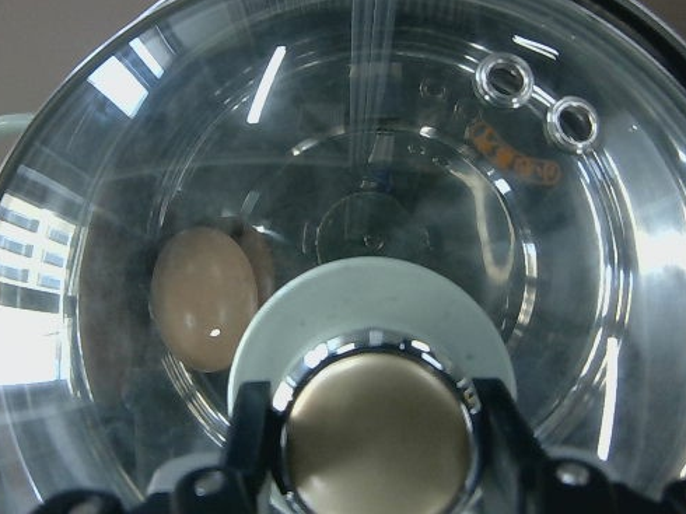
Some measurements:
L/R offset from the jaws to the small tan egg at (203, 293) (cm; use signs: + is right): -5.8
TCP to the lid at (450, 153) along tool axis (cm): 11.7
fingers to the small tan egg at (203, 293) forward along the tool axis (cm): 9.5
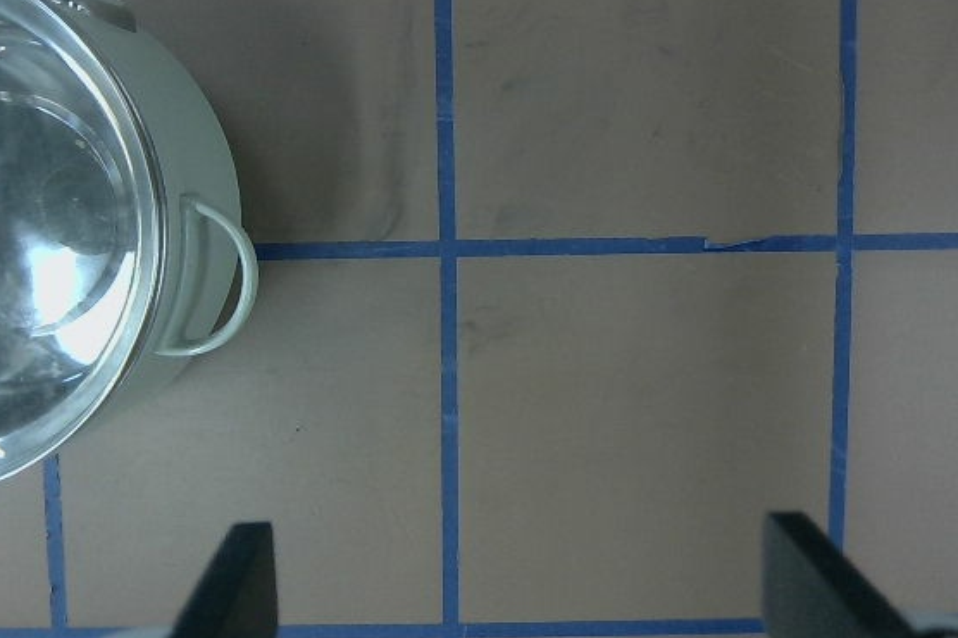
L/R offset from the jaws to the lid (cm; positive means right): -22.3
TCP to the lid along tool axis (cm): 24.1
